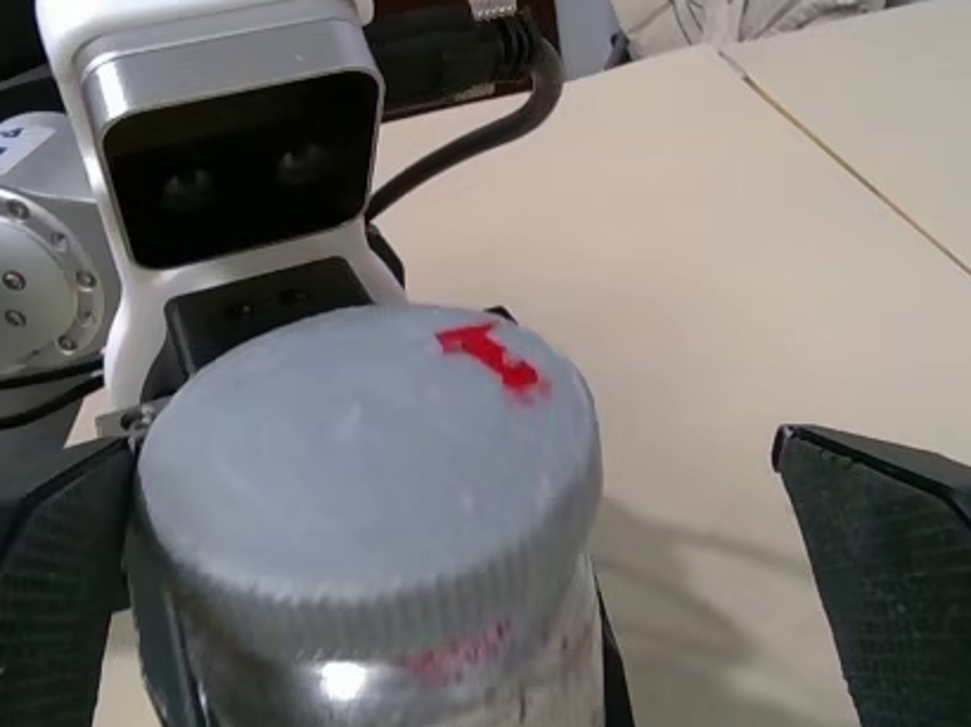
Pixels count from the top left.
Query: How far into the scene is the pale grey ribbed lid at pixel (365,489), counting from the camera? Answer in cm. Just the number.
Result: 8.7
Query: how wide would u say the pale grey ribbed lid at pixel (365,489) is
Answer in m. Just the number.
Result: 0.044
